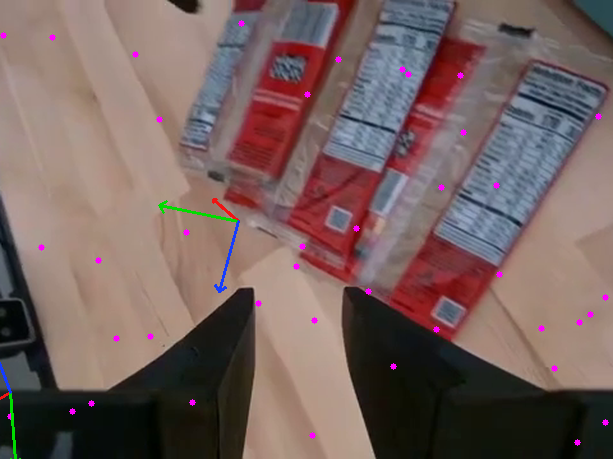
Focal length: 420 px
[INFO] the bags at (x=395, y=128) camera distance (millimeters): 242
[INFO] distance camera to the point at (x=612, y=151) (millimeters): 231
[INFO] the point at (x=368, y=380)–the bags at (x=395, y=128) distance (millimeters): 182
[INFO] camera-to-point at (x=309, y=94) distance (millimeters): 255
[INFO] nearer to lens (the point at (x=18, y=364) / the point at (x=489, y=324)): point at (x=489, y=324)
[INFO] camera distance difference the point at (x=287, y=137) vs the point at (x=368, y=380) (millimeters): 167
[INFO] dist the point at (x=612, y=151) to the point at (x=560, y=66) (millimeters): 53
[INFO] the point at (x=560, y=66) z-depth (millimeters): 238
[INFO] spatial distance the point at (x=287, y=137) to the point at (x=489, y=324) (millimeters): 157
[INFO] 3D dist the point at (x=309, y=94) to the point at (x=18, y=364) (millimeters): 343
